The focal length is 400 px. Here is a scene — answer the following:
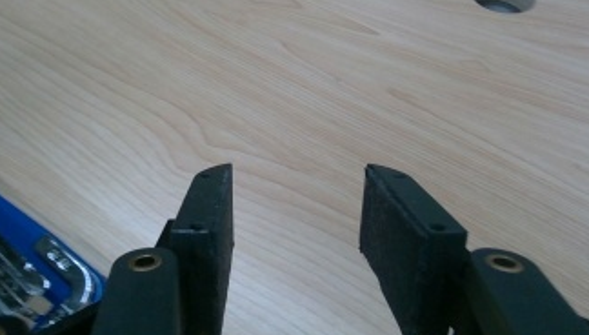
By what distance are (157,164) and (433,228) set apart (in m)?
0.197

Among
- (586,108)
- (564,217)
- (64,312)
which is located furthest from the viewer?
(586,108)

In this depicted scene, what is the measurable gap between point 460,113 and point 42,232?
25.5cm

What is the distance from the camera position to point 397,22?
1.055ft

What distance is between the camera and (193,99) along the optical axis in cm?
27.0

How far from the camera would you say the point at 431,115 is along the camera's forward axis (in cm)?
26.1

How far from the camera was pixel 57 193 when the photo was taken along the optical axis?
8.80 inches

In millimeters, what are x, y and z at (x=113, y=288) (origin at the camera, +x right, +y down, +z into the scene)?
(-29, 19, 60)

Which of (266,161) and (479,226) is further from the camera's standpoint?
(266,161)

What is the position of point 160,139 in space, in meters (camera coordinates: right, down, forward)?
(-0.086, -0.018, 0.249)

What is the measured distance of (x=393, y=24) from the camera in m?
0.320

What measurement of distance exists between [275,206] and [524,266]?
0.159 meters

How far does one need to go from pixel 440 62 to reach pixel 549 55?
78 mm

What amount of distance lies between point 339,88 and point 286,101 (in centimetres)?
3.8

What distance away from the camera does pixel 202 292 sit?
0.073 metres

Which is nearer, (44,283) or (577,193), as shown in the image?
(44,283)

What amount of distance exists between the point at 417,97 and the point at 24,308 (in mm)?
250

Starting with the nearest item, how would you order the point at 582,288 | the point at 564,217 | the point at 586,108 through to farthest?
the point at 582,288 < the point at 564,217 < the point at 586,108

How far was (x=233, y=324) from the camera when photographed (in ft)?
0.594

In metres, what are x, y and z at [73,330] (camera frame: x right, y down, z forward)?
(-0.035, 0.026, 0.059)

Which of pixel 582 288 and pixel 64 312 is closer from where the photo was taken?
pixel 64 312

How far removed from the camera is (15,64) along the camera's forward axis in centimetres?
29.5

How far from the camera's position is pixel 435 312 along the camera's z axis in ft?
0.241
